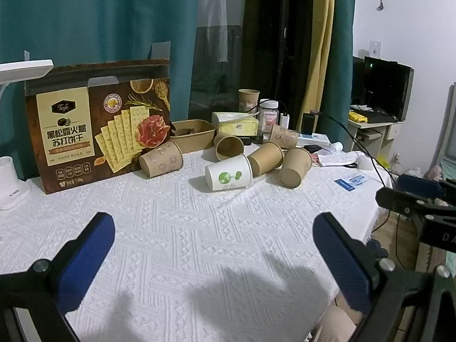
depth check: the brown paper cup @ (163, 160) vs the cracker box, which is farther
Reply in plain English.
Given the brown paper cup @ (163, 160) and the cracker box, the farther one from the lens is the brown paper cup.
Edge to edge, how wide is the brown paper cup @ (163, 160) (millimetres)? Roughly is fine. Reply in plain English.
For the brown paper cup @ (163, 160), the width is 61 millimetres.
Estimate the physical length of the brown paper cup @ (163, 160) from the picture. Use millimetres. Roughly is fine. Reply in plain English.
Measured end to end, the brown paper cup @ (163, 160) is approximately 97 millimetres.
